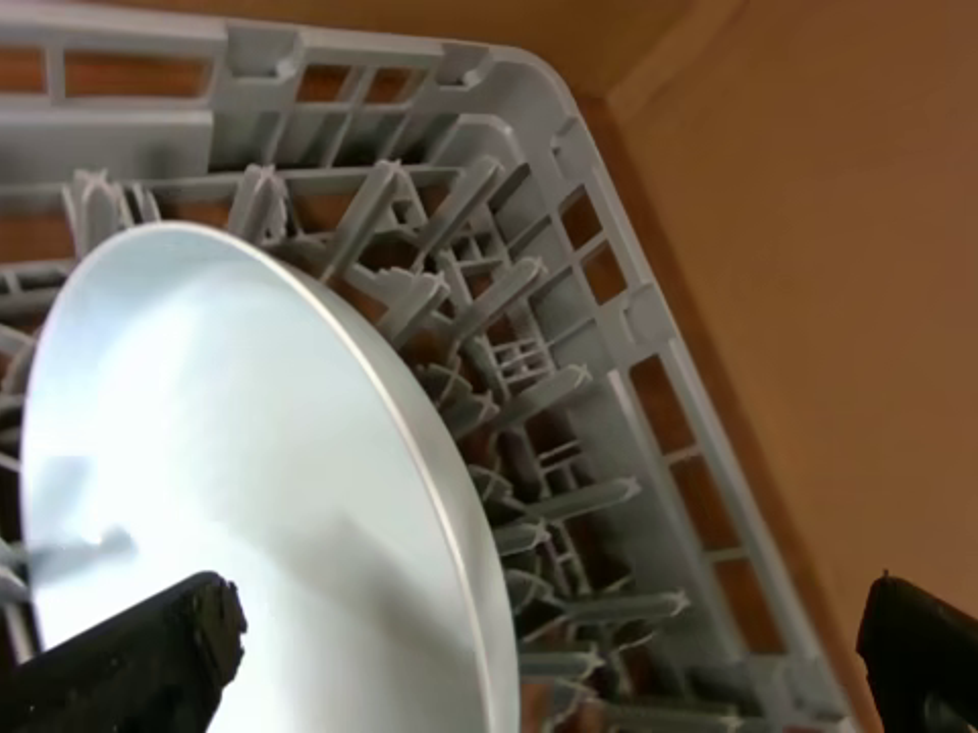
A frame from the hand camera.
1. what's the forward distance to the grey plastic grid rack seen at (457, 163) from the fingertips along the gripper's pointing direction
0.312m
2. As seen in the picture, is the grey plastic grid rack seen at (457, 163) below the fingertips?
No
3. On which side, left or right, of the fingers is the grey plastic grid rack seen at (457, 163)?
Left
